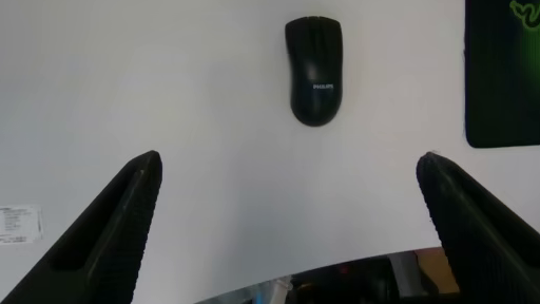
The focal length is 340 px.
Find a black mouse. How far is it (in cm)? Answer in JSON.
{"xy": [312, 32], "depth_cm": 33.9}
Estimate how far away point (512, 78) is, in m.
0.402
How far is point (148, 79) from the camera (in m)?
0.348
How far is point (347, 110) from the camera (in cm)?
37.8
